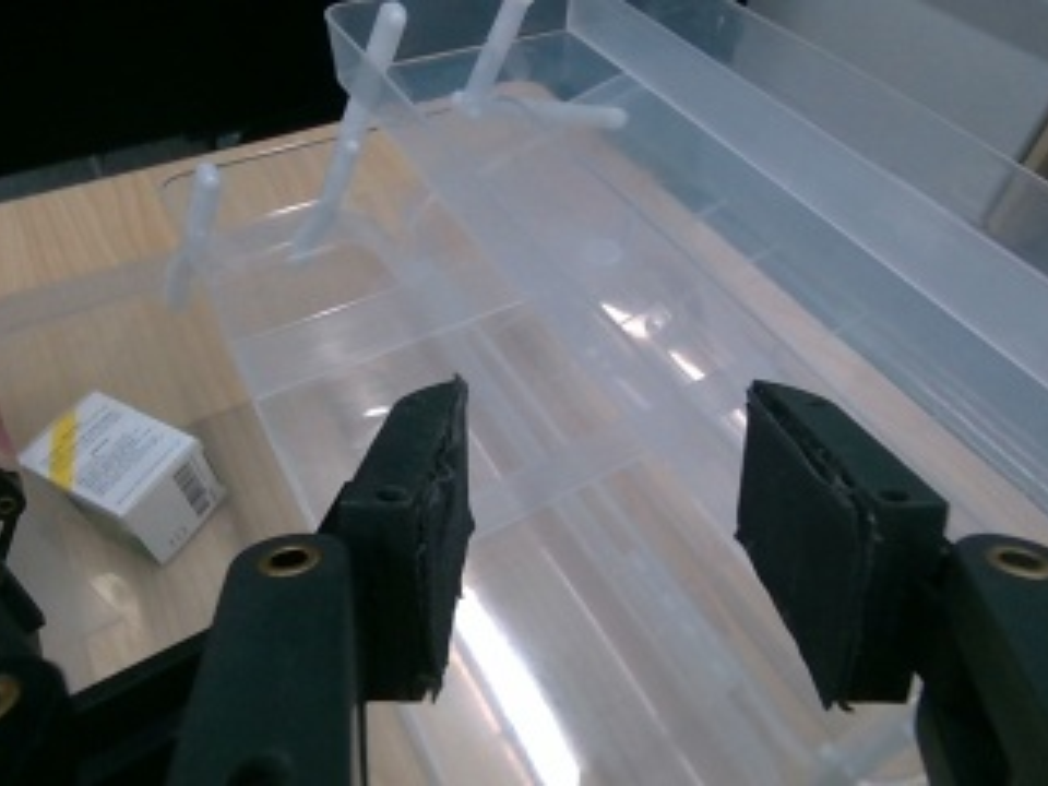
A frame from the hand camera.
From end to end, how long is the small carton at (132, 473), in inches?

3.0

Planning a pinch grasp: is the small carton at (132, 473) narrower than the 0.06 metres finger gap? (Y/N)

Y

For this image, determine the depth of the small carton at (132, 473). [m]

0.295

